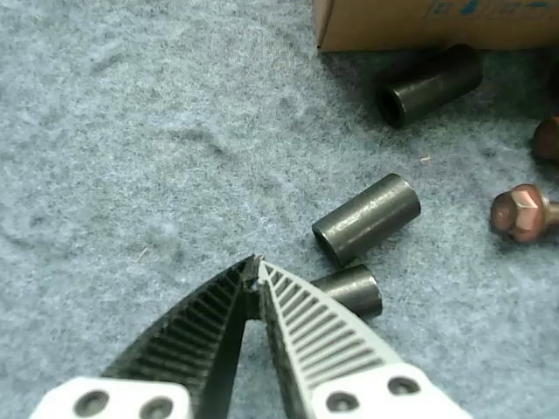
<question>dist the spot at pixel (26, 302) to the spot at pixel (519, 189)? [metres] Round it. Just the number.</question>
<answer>0.17</answer>
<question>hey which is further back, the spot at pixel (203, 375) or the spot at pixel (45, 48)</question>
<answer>spot at pixel (45, 48)</answer>
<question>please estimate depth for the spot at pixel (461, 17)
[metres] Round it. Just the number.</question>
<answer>0.14</answer>
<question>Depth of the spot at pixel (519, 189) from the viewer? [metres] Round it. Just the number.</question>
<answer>0.14</answer>
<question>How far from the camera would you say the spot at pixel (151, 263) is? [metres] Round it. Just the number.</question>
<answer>0.14</answer>
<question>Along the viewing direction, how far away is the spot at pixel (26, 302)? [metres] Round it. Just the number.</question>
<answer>0.14</answer>
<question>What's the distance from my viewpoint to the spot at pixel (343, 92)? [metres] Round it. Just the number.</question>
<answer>0.15</answer>
